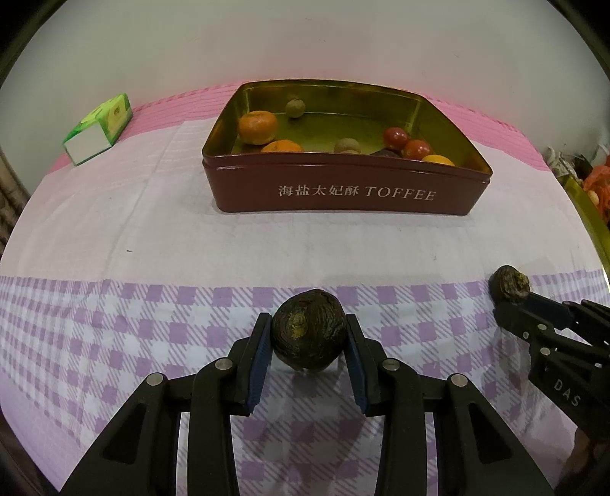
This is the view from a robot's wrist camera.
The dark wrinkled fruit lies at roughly 10.0 cm from the camera.
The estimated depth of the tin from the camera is 16.0 cm.
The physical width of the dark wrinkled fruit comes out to 3.5 cm.
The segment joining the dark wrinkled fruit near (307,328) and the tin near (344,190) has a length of 10.2 cm.
